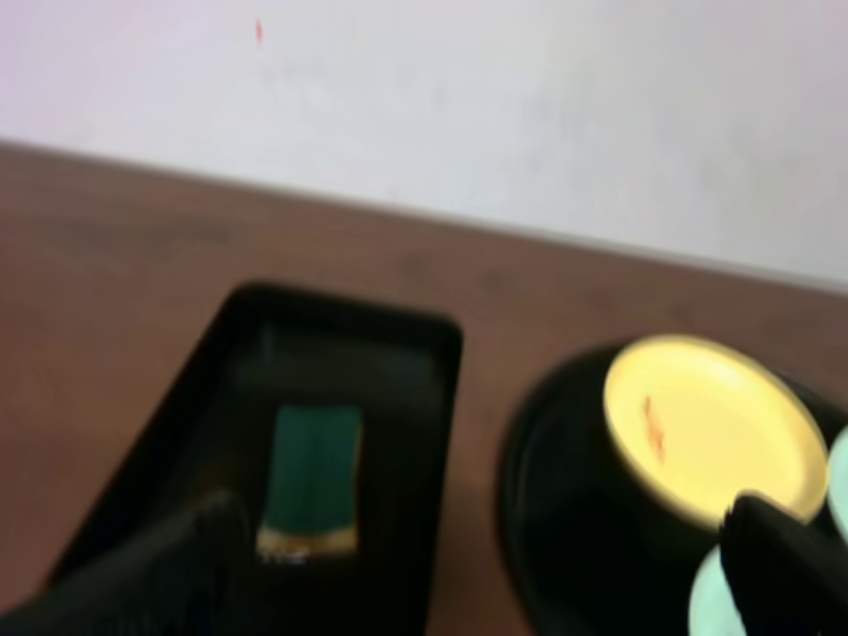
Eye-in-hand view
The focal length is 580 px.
<question>How much length does the green sponge have?</question>
<answer>close to 96 millimeters</answer>
<question>The green sponge less wide than 30 millimeters? Reply YES or NO.</question>
<answer>NO.</answer>
<question>Which has the larger depth value, the rectangular tray or the green sponge?</question>
<answer>That would be the rectangular tray.</answer>
